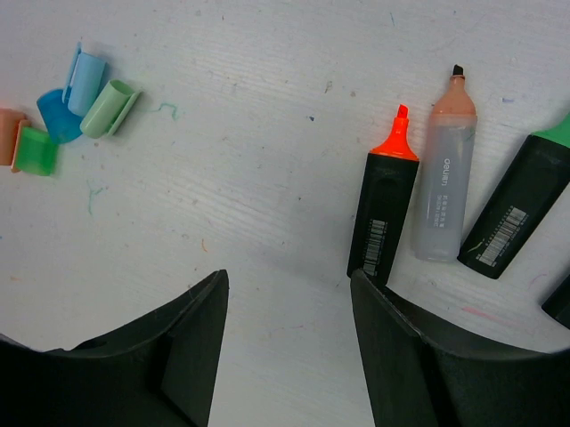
farthest of point (319, 48) and point (362, 295)	point (319, 48)
closer one (point (492, 155), point (147, 57))	point (492, 155)
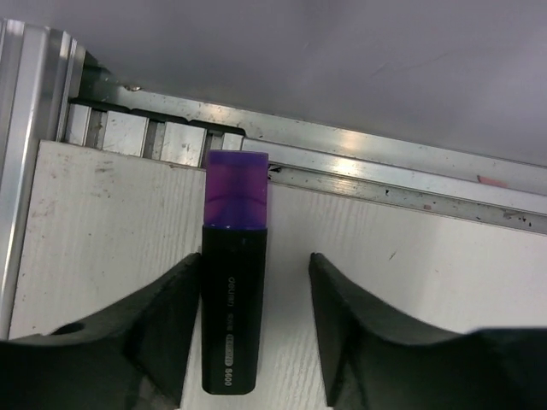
closer one (point (485, 214), point (222, 373))	point (222, 373)
